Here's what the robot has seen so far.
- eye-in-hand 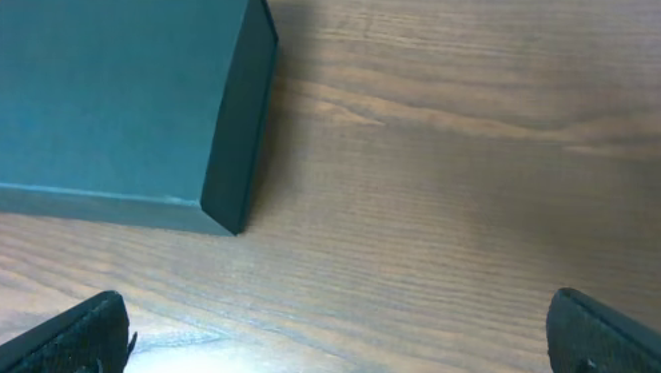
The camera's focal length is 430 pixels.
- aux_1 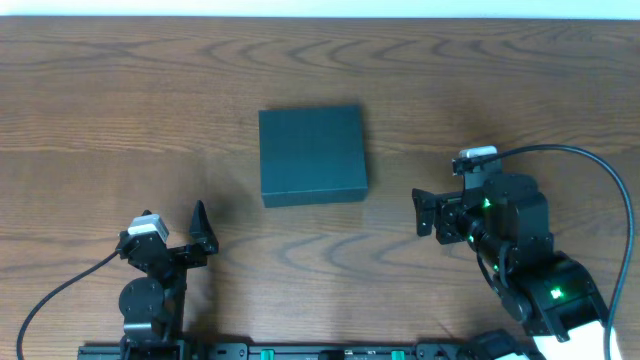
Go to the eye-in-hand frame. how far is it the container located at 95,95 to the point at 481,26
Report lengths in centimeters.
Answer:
approx. 30.9 cm
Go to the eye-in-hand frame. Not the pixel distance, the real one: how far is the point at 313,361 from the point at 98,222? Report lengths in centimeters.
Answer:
approx. 20.1 cm
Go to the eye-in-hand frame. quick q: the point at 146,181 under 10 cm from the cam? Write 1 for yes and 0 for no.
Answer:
0
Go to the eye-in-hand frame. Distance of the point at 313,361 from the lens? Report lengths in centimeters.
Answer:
approx. 29.9 cm
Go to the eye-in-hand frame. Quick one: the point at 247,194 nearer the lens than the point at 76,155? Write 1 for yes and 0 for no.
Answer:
0
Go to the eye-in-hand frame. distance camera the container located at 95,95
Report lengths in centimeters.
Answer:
approx. 28.0 cm
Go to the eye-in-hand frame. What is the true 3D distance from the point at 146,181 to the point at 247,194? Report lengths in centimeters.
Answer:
approx. 9.2 cm
